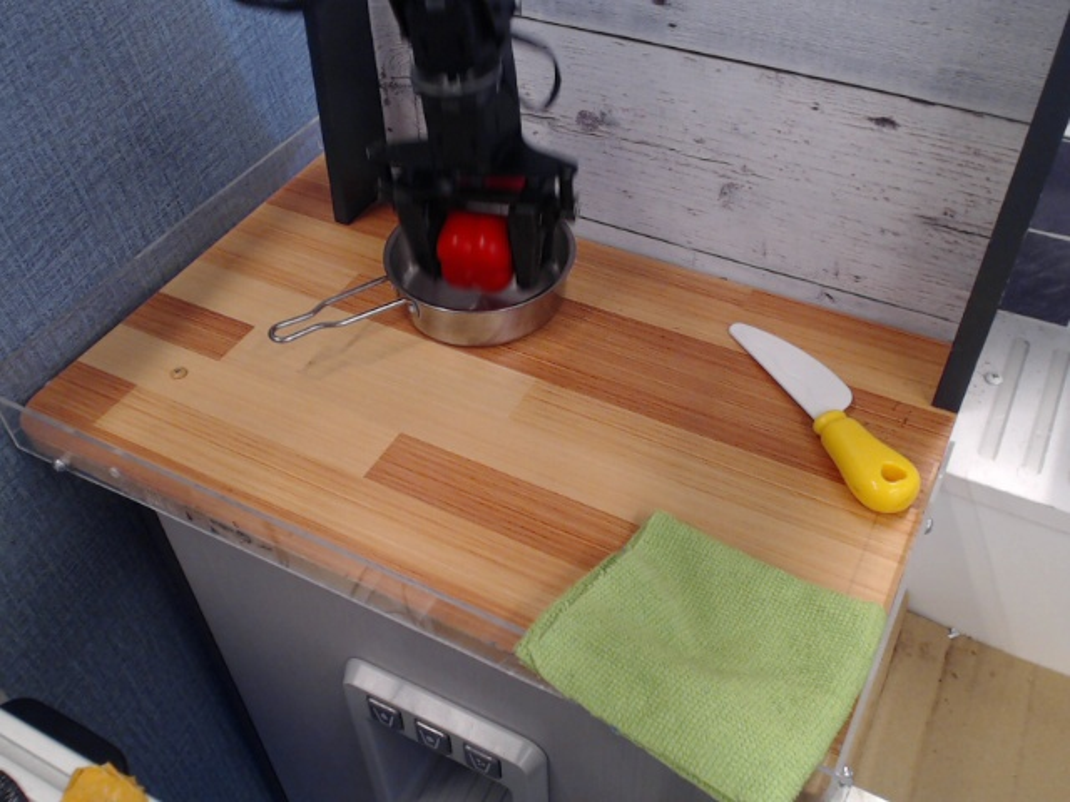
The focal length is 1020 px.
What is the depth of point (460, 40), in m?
0.42
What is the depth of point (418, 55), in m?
0.43
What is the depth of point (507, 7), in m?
0.44
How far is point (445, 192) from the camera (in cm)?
48.8
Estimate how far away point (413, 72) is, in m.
0.44
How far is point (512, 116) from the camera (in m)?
0.48
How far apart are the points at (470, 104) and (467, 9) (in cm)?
4.1
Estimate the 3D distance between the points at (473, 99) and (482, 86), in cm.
0.8
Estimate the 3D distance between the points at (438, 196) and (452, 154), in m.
0.03
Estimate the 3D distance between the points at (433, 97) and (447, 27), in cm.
2.9
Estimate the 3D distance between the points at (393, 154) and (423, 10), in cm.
8.2
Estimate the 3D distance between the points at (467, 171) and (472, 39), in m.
0.06
